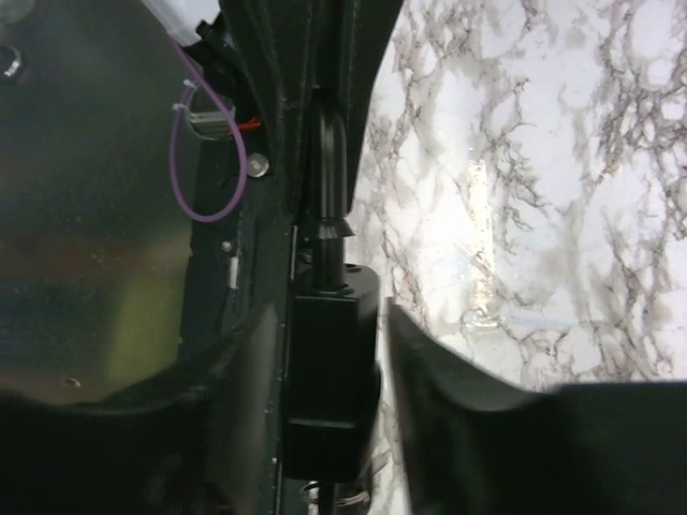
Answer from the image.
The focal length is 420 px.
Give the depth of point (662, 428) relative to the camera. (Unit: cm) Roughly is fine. 3
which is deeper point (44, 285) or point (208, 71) point (44, 285)
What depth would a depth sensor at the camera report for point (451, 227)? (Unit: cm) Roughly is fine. 44
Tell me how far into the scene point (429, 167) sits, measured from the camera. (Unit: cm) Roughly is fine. 46
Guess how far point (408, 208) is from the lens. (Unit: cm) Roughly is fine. 46
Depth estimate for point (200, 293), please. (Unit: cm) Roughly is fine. 48
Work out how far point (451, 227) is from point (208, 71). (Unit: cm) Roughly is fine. 29
